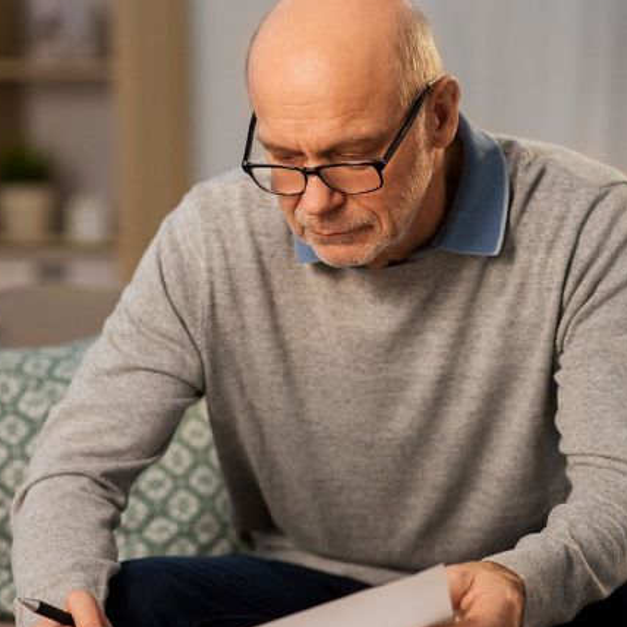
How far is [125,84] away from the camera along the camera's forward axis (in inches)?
173

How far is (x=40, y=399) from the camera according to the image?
231 centimetres

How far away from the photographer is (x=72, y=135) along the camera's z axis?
478 cm

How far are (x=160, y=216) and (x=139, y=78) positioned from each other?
361 mm

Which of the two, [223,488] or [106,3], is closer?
[223,488]

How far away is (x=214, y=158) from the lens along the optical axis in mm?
4641

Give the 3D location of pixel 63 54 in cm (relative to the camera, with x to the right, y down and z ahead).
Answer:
(-66, -69, 455)

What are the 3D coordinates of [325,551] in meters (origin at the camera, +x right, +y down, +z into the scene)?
(0.01, 0.26, 1.85)

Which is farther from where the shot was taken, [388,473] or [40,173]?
[40,173]

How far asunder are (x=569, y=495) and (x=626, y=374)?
140 mm

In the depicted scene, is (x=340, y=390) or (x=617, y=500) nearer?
(x=617, y=500)

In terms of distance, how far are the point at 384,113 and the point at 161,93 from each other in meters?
2.98

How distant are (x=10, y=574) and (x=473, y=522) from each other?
2.51ft

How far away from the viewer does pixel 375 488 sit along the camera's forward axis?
1789mm

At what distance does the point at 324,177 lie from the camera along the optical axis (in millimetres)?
1584

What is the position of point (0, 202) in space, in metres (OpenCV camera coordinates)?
(-0.83, -0.29, 4.56)

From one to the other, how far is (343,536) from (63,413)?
332 mm

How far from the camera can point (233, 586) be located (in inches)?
68.3

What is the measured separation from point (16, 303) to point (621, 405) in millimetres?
1253

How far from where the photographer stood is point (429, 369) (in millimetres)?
1755

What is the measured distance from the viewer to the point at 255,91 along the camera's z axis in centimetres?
161

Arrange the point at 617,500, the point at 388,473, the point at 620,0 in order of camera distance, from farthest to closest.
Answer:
1. the point at 620,0
2. the point at 388,473
3. the point at 617,500

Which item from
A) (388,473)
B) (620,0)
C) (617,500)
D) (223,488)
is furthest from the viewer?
(620,0)
